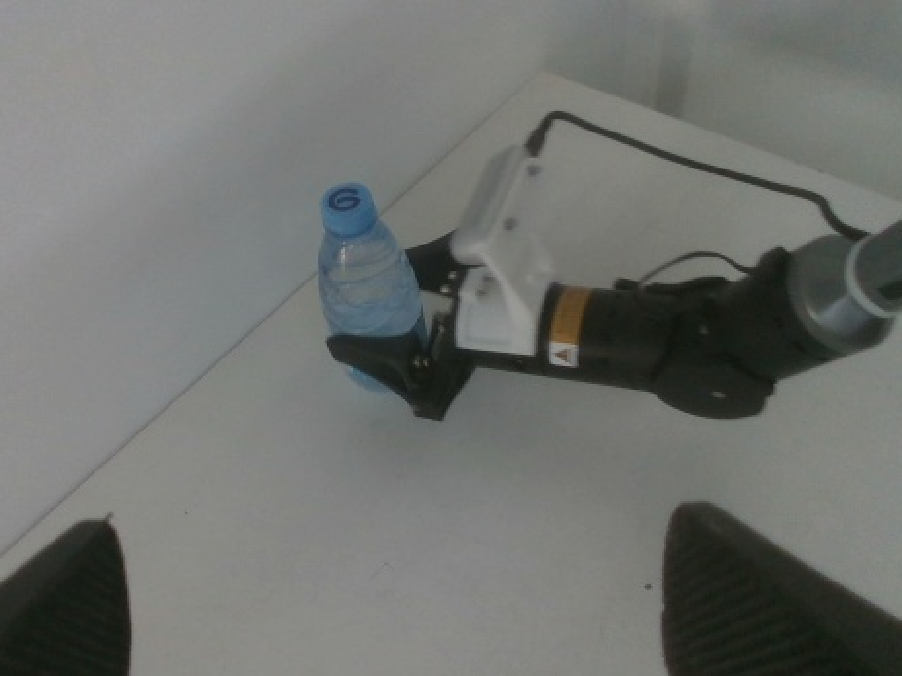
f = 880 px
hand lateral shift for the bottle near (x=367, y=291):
0.3 centimeters left
